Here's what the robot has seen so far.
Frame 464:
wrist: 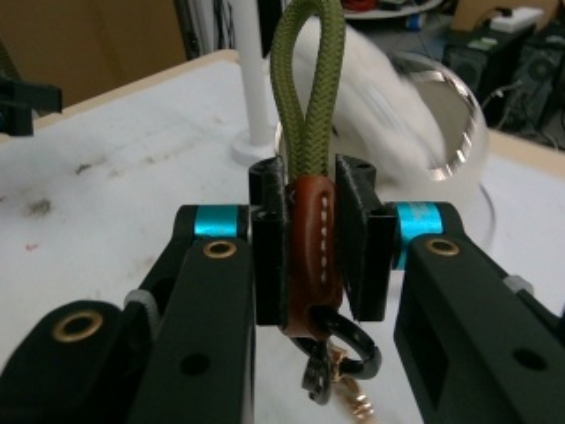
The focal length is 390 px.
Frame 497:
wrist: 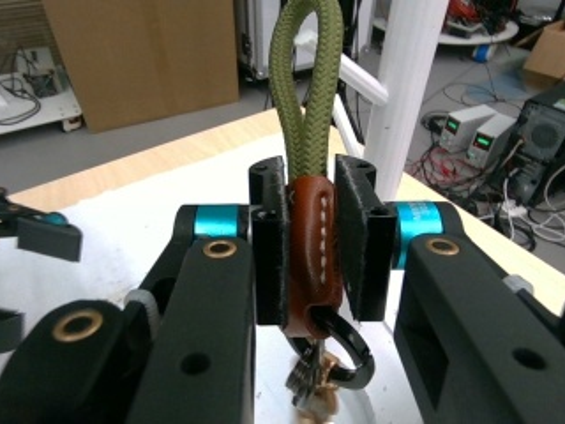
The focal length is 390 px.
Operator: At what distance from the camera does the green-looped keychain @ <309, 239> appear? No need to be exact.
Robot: Approximately 10 cm.
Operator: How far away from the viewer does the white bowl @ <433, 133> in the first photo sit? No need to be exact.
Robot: It's 20 cm away.
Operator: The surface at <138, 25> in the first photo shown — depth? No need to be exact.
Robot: Roughly 174 cm from the viewpoint.
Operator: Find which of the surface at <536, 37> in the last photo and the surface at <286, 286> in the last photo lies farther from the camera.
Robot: The surface at <536, 37> in the last photo is further.
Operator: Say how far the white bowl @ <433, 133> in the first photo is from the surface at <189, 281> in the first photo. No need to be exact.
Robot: Estimated: 17 cm.
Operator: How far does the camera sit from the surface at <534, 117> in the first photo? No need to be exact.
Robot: About 150 cm.
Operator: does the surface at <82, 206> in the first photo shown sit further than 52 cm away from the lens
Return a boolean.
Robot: false
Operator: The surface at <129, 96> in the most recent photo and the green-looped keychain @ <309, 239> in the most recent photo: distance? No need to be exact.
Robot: approx 182 cm
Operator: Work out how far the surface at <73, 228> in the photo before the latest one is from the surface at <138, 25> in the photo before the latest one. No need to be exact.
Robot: They're about 172 cm apart.
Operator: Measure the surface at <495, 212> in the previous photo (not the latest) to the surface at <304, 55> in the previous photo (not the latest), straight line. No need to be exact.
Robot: Just about 19 cm.
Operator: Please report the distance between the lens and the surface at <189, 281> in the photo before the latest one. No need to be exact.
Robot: 6 cm or so.
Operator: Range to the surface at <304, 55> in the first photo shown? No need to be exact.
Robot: Maybe 20 cm.
